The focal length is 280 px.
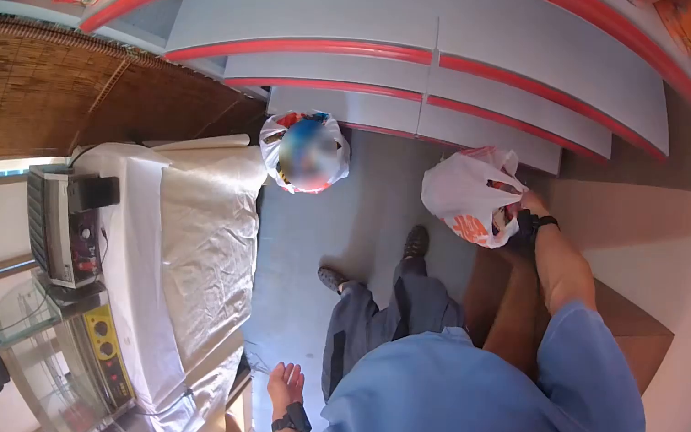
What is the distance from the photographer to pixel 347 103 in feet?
3.732

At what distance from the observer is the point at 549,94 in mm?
556

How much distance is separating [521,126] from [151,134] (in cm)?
142.6

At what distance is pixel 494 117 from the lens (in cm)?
73.4

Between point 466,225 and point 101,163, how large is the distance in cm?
115.9

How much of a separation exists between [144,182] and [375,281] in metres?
1.102

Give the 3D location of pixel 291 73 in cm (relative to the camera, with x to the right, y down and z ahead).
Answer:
(-17.5, -48.0, 84.5)

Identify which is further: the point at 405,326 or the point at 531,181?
the point at 531,181

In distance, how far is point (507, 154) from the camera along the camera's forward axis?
2.695 ft

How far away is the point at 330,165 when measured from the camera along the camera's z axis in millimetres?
1145

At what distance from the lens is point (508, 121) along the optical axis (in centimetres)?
71.7

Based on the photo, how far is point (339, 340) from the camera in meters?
0.666

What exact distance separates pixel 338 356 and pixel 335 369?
4.6 cm

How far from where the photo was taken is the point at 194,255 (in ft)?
3.051

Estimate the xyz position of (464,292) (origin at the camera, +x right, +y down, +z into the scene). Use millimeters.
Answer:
(588, 370, 1259)

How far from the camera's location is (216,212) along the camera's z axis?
1.015m

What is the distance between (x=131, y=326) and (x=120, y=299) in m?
0.094

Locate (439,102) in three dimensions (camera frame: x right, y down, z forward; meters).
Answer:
(0.286, -0.338, 0.764)

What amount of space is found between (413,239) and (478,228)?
51.8 centimetres
